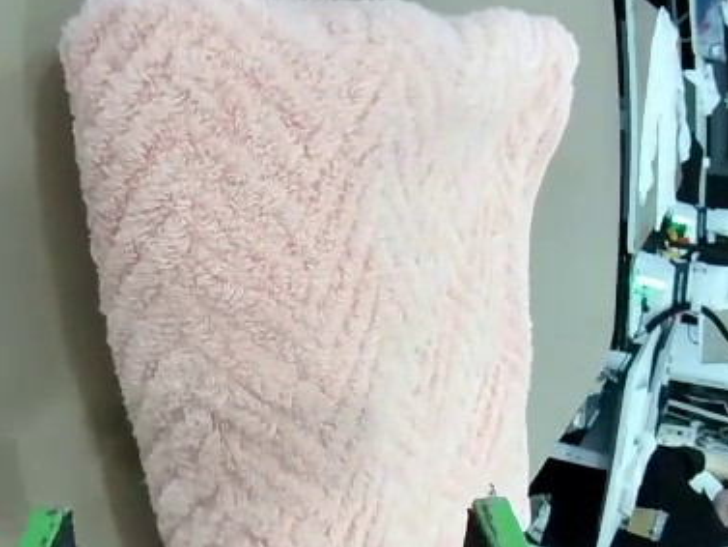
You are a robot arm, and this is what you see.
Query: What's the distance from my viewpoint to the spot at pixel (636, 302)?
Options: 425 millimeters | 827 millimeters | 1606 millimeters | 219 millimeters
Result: 1606 millimeters
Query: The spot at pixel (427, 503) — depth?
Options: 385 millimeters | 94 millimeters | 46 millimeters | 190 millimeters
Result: 190 millimeters
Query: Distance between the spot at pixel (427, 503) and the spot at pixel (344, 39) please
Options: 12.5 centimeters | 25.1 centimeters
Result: 12.5 centimeters
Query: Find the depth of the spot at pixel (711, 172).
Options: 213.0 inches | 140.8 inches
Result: 140.8 inches
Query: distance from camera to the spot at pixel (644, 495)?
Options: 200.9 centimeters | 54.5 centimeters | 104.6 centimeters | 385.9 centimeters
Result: 200.9 centimeters
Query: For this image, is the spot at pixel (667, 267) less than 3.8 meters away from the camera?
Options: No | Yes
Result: Yes
